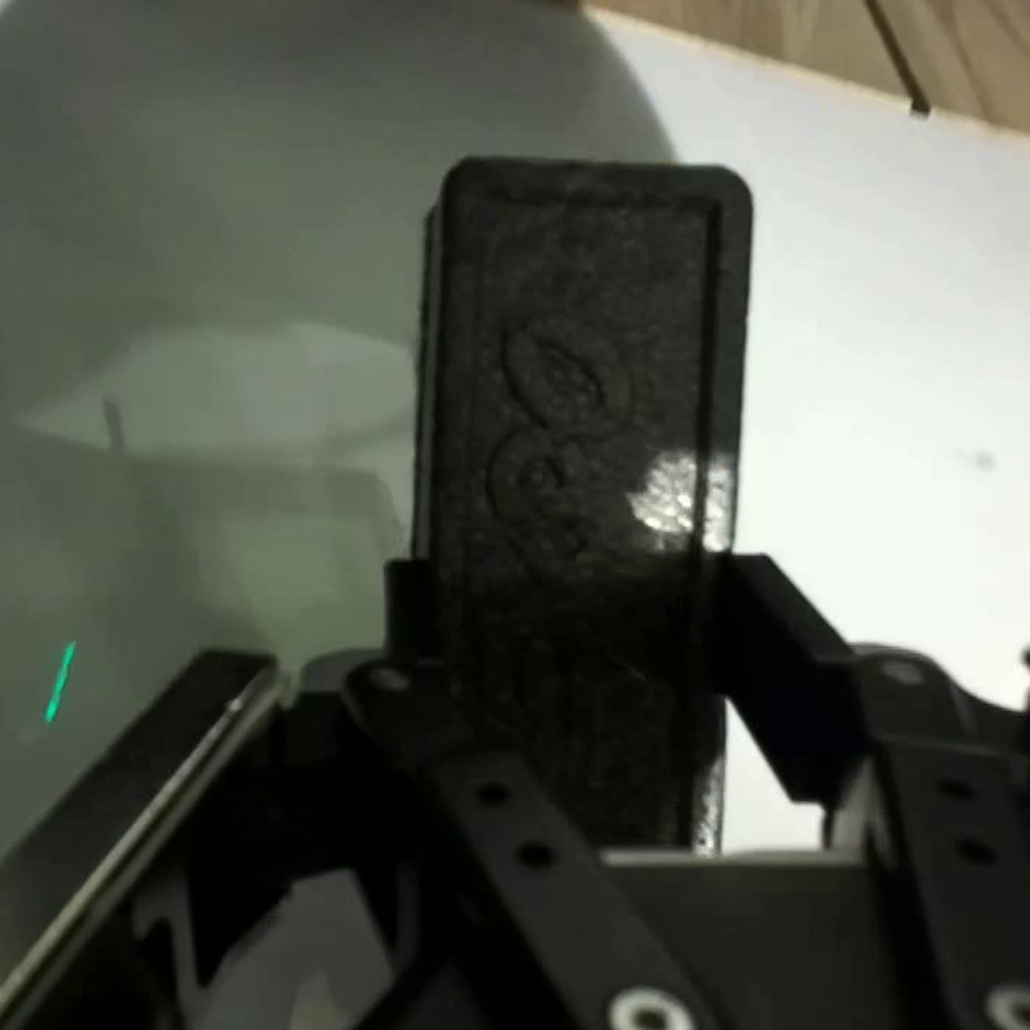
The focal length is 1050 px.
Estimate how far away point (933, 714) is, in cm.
11.6
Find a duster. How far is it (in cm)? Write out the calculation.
Pixel: (590, 431)
Endpoints: (413, 492), (736, 510)
Apparent size = sqrt((736 - 413)**2 + (510 - 492)**2) = 324 px
Real size ~ 5.1 cm
Depth = focal length * real size / apparent size = 1050 * 5.1 / 324 = 16.5 cm
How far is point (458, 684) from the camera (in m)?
0.162
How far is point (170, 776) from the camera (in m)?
0.103
